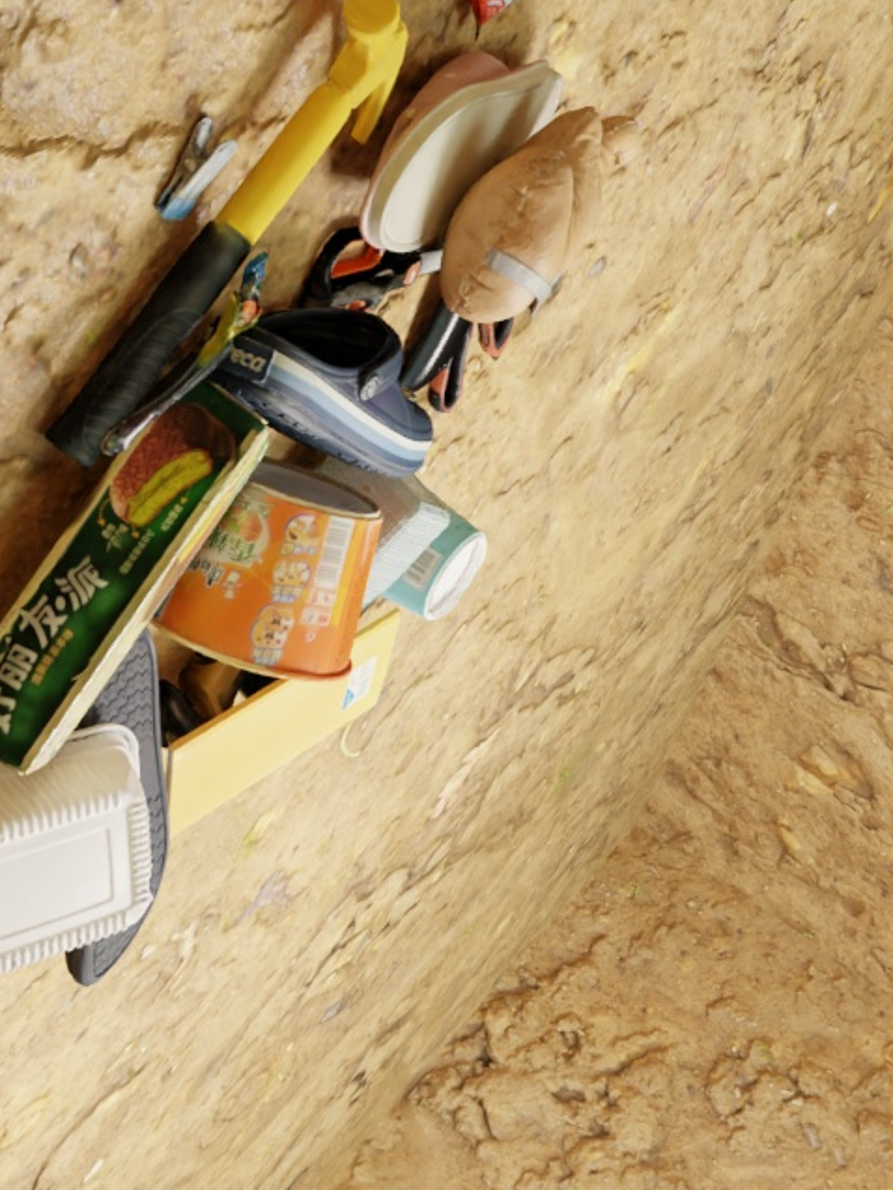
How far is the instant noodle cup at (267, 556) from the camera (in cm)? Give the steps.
Edges: (322, 476), (239, 670)
Actual size ≈ 13.8 cm
Size in the image = √((322 − 239)² + (670 − 476)²) = 211 px
Focal length ≈ 1710 px
Depth = focal length × actual size ÷ size in the image = 1710 × 13.8 ÷ 211 = 111.8 cm
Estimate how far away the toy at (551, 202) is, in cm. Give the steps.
Edges: (592, 107), (464, 318)
Actual size ≈ 16.2 cm
Size in the image = √((592 − 464)² + (318 − 107)²) = 247 px
Depth = focal length × actual size ÷ size in the image = 1710 × 16.2 ÷ 247 = 112.2 cm
